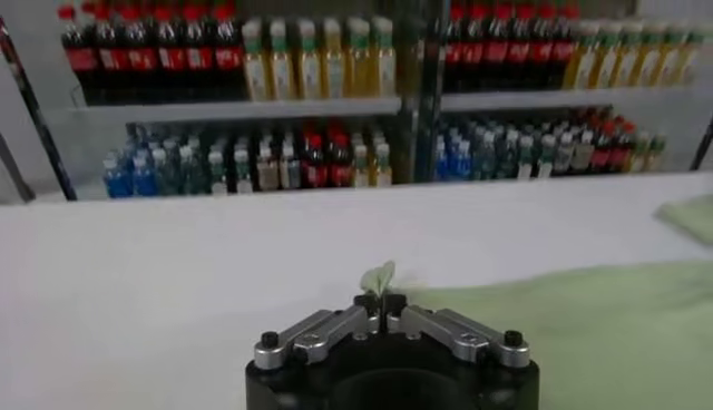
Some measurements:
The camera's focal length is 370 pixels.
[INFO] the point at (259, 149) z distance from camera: 116 cm
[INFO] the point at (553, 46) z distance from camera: 108 cm
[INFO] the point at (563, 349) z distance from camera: 22 cm
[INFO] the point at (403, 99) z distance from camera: 105 cm
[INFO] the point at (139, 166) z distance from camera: 105 cm
